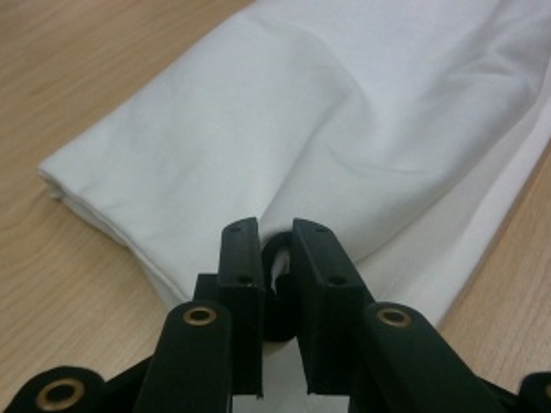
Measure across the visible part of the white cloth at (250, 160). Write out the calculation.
True span ≈ 22.3 cm
Edges: (44, 160), (535, 160)
Span in the image = 535 - 44 = 491 px
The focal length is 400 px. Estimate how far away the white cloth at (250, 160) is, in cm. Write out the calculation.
Distance from the camera = focal length × true span / span in the image = 400 × 22.3 / 491 = 18.2 cm
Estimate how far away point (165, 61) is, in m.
0.274
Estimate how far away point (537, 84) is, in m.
0.189
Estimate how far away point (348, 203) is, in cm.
13.8
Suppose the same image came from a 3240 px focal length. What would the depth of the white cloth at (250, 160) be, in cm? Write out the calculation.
Distance from the camera = focal length × true span / span in the image = 3240 × 22.3 / 491 = 147.2 cm
